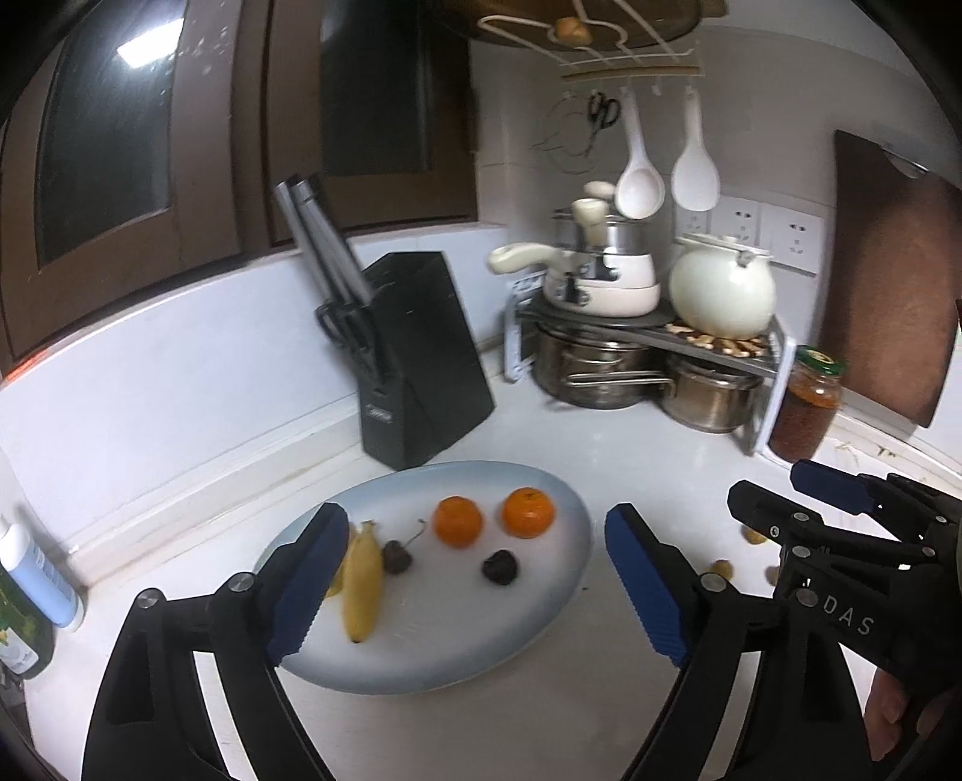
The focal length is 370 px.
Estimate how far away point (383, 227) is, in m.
0.473
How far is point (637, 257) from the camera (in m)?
0.439
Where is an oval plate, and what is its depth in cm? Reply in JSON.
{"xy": [449, 625], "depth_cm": 24.6}
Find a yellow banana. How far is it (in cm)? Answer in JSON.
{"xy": [362, 562], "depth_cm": 26.4}
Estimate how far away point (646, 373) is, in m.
0.473
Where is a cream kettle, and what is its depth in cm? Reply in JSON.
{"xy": [719, 283], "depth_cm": 36.5}
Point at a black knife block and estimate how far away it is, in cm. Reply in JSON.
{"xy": [432, 394], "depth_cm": 40.3}
